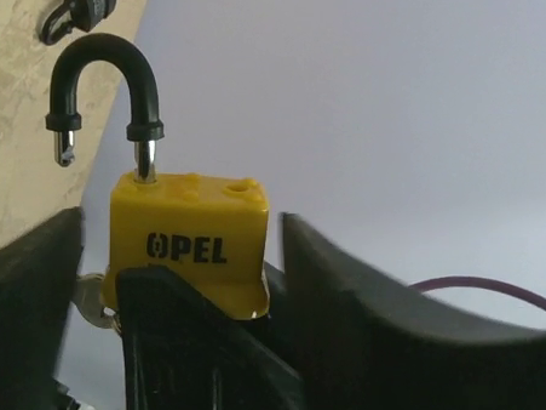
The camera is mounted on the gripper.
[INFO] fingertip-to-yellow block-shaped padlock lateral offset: right: 0.6 cm
